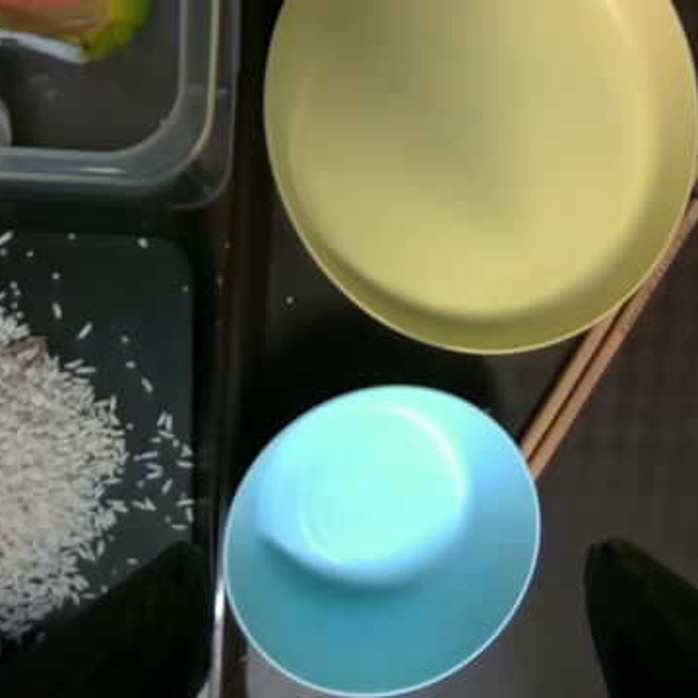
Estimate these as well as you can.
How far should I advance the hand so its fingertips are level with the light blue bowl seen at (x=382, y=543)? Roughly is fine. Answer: 14 cm.
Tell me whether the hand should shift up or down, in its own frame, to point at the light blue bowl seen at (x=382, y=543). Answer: Down.
